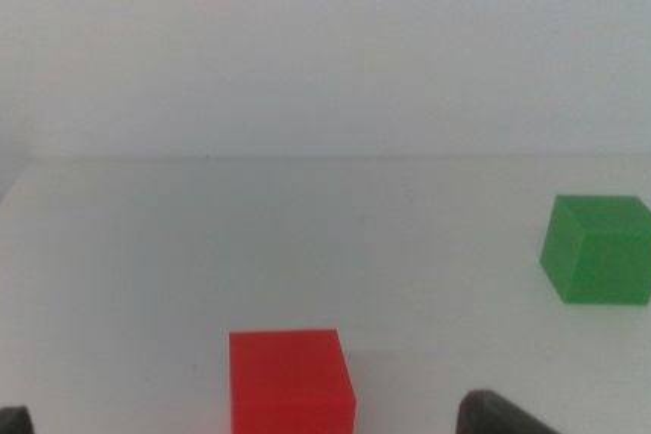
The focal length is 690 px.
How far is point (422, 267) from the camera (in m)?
0.475
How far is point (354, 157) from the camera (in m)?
0.637
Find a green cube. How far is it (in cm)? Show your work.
Position in the image: (606, 242)
Edge pixels: (604, 302), (607, 196)
Apparent size = sqrt((607 - 604)^2 + (302 - 196)^2) = 106 px
Actual size ≈ 6.9 cm
Distance from the camera = focal length * actual size / apparent size = 690 * 6.9 / 106 = 44.9 cm
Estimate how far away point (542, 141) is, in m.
0.622
